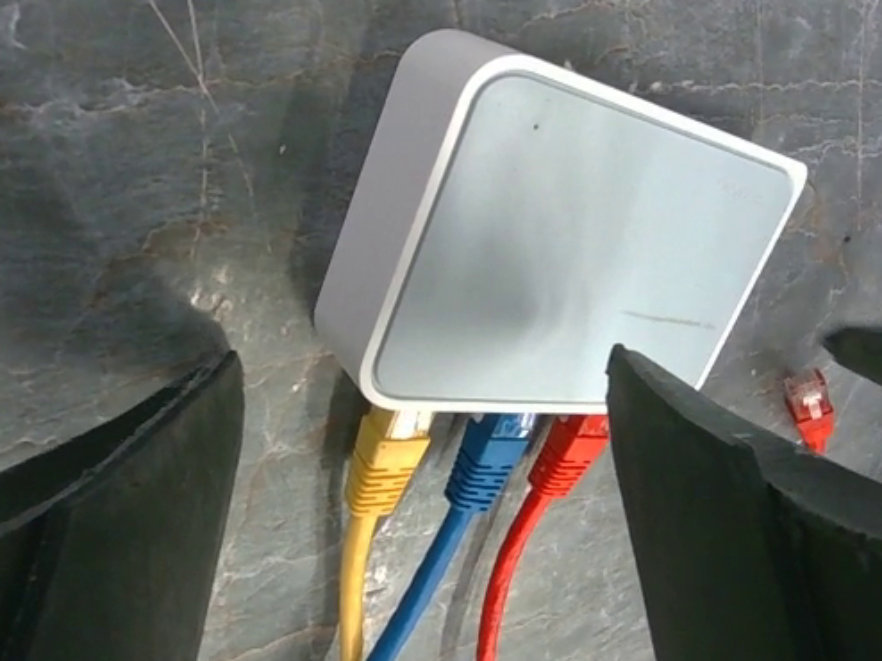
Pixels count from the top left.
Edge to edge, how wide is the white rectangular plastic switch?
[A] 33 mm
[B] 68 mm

[B] 68 mm

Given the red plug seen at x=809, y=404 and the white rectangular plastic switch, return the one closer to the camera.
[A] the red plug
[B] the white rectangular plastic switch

[B] the white rectangular plastic switch

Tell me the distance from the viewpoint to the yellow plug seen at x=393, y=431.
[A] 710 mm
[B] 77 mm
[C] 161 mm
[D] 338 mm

[C] 161 mm

